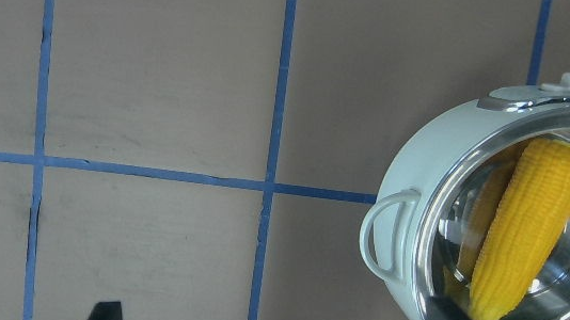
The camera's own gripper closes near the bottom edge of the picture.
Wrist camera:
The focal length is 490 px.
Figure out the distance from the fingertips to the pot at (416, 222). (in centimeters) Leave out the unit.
24.2

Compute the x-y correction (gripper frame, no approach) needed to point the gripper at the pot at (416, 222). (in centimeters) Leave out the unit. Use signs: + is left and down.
(-12.5, 3.1)

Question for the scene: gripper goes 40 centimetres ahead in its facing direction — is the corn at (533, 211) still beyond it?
No.

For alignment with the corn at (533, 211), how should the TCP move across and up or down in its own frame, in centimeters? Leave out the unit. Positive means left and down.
(-23.3, 3.2)

